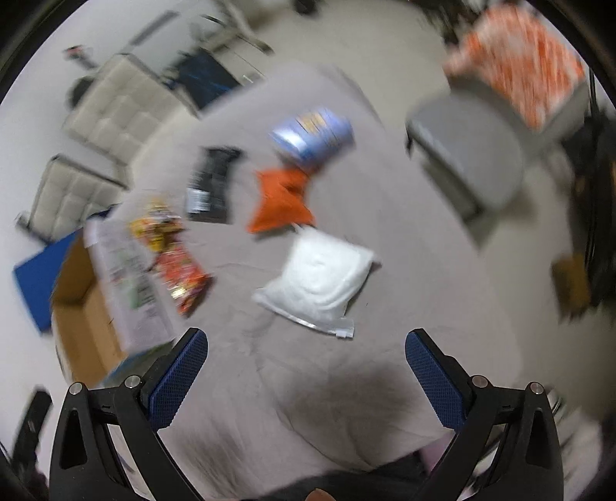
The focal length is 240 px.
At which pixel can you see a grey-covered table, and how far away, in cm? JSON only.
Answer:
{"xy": [404, 269], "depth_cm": 30.1}

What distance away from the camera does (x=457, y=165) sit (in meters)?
0.55

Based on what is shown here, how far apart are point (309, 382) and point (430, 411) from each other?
20.3 cm

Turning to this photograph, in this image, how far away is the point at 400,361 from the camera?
0.30m

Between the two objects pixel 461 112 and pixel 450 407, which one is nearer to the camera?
pixel 450 407

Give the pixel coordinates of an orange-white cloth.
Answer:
[519,57]

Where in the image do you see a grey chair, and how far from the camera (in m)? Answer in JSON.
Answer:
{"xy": [469, 154], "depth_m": 0.540}

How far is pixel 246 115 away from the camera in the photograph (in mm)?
362

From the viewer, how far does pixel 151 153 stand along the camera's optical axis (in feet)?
2.67

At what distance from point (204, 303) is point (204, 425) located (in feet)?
0.85

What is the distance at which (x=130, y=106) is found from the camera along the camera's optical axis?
594mm

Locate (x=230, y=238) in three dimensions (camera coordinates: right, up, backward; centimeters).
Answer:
(-11.7, 3.7, -36.2)

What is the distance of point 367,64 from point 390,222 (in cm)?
138.9

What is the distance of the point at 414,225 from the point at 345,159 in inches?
5.40

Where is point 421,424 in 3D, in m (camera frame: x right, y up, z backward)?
(0.187, -0.260, -0.281)

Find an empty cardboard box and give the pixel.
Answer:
(82,308)

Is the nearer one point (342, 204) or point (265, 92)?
point (342, 204)

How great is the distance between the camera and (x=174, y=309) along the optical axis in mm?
352

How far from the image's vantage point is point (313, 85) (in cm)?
34.1

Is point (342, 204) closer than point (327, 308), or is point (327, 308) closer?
point (327, 308)

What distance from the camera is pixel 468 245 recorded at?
0.28 metres
